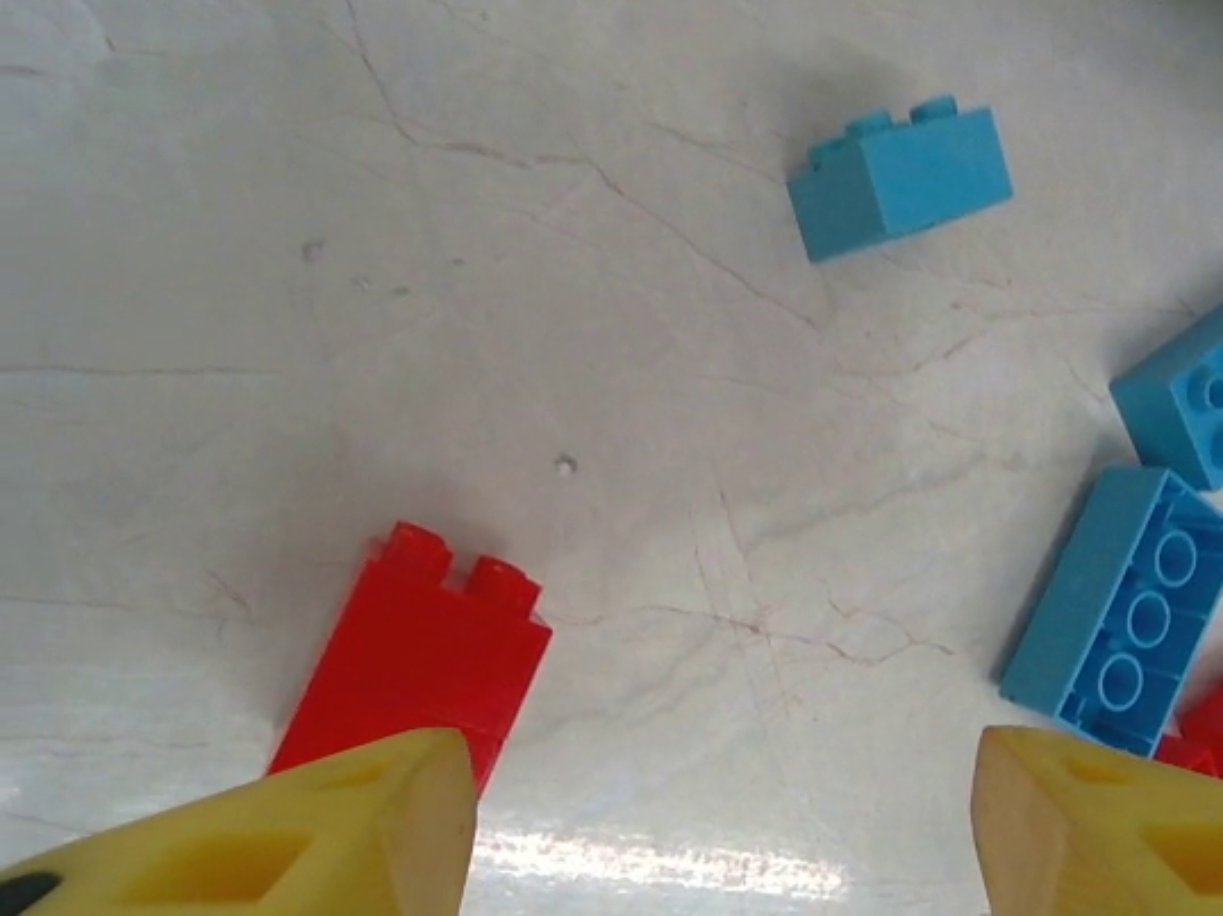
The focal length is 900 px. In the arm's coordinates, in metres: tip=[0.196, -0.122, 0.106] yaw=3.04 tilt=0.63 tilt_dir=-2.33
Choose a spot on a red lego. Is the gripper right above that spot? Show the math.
Red lego: pixel (421, 653)
Where the gripper would land: (533, 633)
Error right in the picture ~ -0.024 m
Error up in the picture ~ 0.004 m
Picture right, in the arm's axes = (cos(yaw), sin(yaw)) = (cos(3.04), sin(3.04)) = (-0.995, 0.101)
Picture up, in the arm's axes = (-sin(yaw), cos(yaw)) = (-0.101, -0.995)
Move = error right * picture right + error up * picture up = -0.024 * (-0.995, 0.101) + 0.004 * (-0.101, -0.995) = (0.023, -0.006) m
New position = tip + move = (0.196, -0.122) + (0.023, -0.006) = (0.219, -0.128) m
Distance to move = sqrt(0.023**2 + (-0.006)**2) = 0.024 m
Lined up (within 0.02 m)? 0.024 >= 0.02, so no
